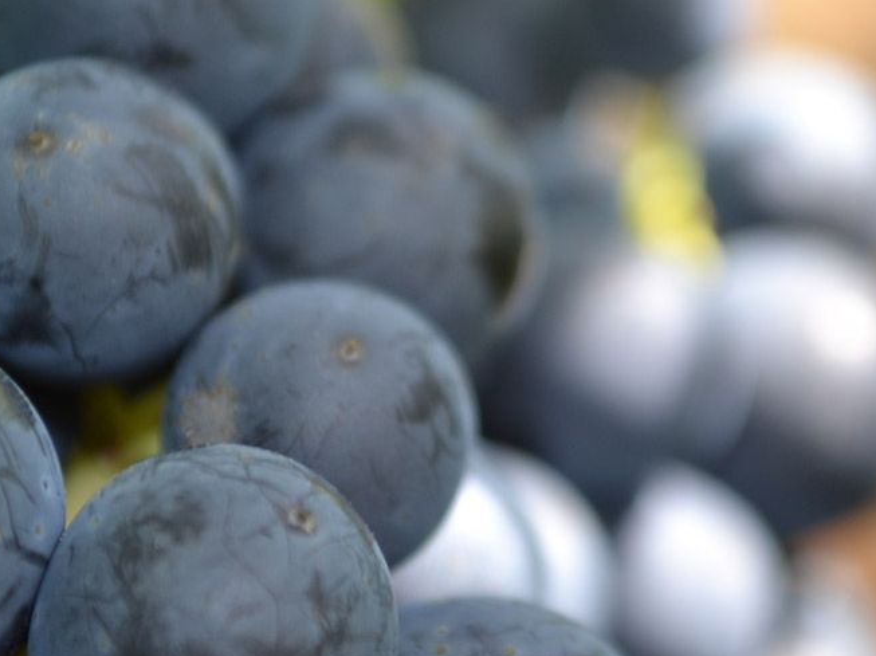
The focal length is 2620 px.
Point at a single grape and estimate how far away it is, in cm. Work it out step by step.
Position in the image: (336, 399)
Opposite edges: (199, 334), (464, 458)
Size in the image = sqrt((464 - 199)**2 + (458 - 334)**2) = 293 px
True size ~ 1.4 cm
Distance from the camera = focal length * true size / size in the image = 2620 * 1.4 / 293 = 12.5 cm
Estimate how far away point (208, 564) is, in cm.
11.4
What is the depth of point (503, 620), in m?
0.124
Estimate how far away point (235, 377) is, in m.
0.125
